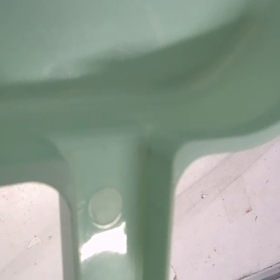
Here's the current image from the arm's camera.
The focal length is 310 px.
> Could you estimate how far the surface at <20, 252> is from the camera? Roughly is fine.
about 18 cm
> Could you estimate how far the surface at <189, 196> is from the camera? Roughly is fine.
about 22 cm
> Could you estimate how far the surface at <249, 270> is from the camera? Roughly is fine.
about 27 cm
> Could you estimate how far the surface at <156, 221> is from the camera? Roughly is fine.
about 8 cm
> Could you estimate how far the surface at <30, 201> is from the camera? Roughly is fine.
about 17 cm
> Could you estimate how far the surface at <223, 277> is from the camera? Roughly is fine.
about 26 cm
